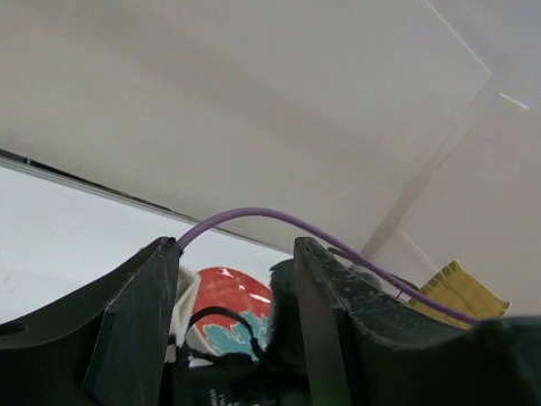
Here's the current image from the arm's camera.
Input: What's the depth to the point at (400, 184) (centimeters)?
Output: 102.2 cm
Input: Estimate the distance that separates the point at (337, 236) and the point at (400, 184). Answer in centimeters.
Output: 18.7 cm
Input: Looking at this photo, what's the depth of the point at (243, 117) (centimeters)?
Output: 76.7 cm
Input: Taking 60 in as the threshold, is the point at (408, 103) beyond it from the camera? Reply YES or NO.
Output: NO
